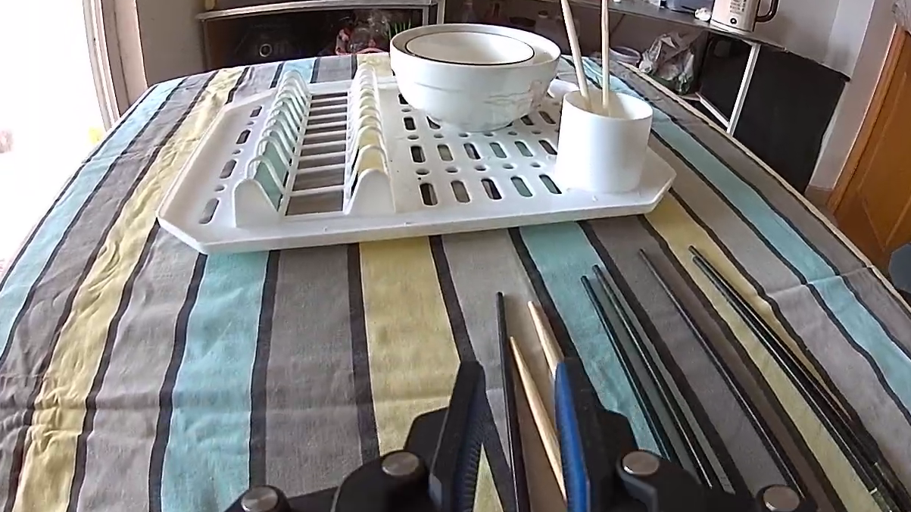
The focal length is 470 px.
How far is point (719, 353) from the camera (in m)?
0.24
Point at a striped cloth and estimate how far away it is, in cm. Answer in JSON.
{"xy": [135, 380], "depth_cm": 17.2}
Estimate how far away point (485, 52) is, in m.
0.43
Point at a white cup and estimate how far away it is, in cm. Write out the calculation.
Position in the image: (601, 151)
Edge pixels: (558, 136), (646, 147)
Apparent span = sqrt((646 - 558)^2 + (147 - 136)^2) = 89 px
Actual span: about 6.5 cm
Depth = focal length * actual span / apparent span = 470 * 6.5 / 89 = 34.3 cm
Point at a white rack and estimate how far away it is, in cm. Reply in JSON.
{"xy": [294, 165], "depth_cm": 33.1}
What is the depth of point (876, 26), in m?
1.38
